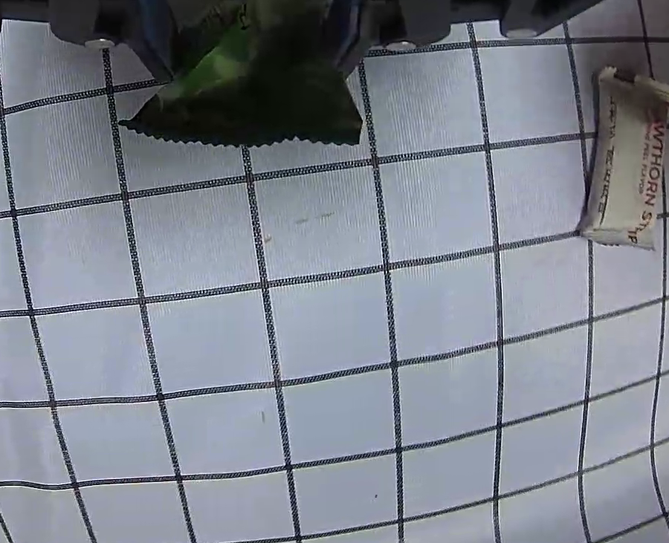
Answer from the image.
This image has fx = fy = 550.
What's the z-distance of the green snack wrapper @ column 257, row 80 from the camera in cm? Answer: Roughly 12.1 centimetres.
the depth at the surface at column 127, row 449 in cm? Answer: It's about 19.0 centimetres away.
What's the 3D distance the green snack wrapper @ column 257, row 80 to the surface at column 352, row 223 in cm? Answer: Just about 7.3 centimetres.
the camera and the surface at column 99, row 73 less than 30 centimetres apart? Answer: Yes.
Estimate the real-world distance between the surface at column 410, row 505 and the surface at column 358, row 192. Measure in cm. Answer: About 12.7 centimetres.
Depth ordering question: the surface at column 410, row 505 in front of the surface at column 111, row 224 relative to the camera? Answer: No.
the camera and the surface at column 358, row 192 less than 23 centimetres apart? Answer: Yes.
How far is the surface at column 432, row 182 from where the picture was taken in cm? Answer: I'd estimate 18.6 centimetres.
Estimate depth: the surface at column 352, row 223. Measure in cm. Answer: About 18.5 centimetres from the camera.
